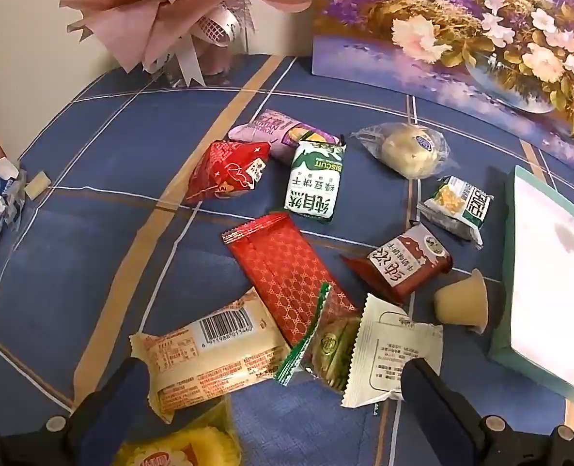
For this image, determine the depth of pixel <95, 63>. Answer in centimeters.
51.5 centimeters.
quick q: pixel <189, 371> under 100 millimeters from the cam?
No.
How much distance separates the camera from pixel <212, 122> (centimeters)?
35.1 centimeters.
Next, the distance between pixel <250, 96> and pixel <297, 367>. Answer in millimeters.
357 millimeters.
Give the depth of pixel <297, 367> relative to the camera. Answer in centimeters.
16.8 centimeters.
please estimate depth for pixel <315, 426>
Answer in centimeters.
16.3 centimeters.
